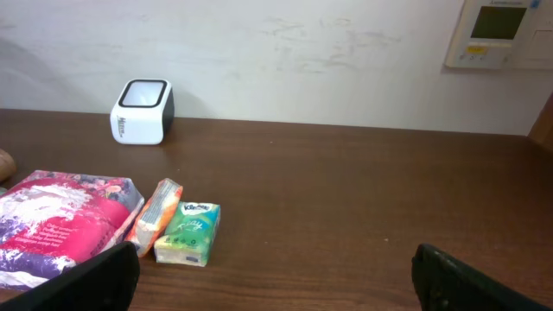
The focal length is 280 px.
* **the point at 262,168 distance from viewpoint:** 46.1 cm
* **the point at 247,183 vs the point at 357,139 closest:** the point at 247,183
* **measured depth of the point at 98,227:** 26.4 cm
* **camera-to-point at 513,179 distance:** 46.9 cm
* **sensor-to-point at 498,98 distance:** 58.8 cm
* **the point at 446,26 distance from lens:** 51.9 cm
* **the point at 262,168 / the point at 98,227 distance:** 25.0 cm
